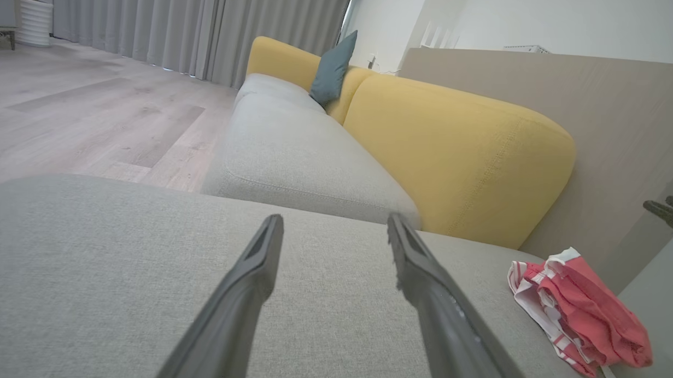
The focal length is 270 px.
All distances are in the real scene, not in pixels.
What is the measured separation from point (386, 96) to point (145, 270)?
3.839 ft

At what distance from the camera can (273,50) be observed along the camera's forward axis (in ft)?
8.39

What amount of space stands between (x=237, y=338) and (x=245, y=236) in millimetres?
282

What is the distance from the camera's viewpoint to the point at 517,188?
0.68 meters

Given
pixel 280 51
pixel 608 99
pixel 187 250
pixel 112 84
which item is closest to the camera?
pixel 187 250

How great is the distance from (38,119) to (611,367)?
196.1 cm

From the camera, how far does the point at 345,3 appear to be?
3302 mm

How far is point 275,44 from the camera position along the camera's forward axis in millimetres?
2590

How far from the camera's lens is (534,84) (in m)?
0.91

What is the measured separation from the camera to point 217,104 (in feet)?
7.88

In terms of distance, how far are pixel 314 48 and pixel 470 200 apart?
3.35 meters

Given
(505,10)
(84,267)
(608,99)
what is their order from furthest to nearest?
(505,10) → (608,99) → (84,267)

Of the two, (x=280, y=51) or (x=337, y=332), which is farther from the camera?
(x=280, y=51)

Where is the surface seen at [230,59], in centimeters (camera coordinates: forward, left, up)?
(324.4, 128.5, 156.8)

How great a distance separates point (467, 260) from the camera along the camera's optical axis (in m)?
0.47

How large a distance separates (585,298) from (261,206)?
448 mm

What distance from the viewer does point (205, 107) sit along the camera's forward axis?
2199 millimetres

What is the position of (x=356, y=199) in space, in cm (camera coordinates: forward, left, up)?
(65.9, -4.8, -2.5)

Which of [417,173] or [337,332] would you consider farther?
[417,173]

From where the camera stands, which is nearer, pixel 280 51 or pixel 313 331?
pixel 313 331

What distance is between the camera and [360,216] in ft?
2.15

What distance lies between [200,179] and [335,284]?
3.400 feet

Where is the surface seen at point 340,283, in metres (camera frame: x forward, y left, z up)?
(0.301, -0.005, -0.108)
